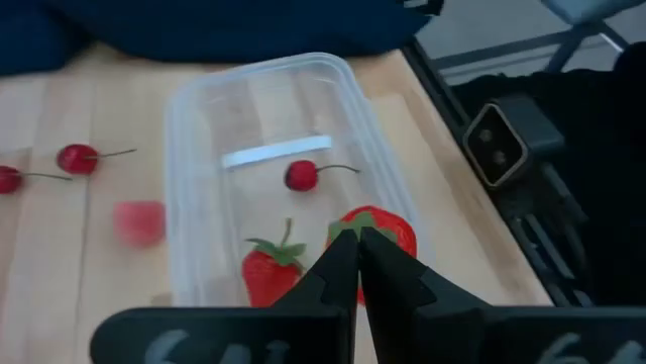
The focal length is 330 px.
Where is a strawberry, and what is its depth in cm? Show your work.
Location: (264, 275)
Edges: (244, 279), (304, 250)
Span in the image = √((304 − 244)² + (279 − 250)²) = 67 px
Actual span ≈ 3.9 cm
Distance from the camera = focal length × actual span ÷ span in the image = 330 × 3.9 ÷ 67 = 19.2 cm
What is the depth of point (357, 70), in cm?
29.0
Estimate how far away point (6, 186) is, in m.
0.231
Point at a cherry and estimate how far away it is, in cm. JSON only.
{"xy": [301, 176], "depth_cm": 22.0}
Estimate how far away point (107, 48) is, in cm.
31.2
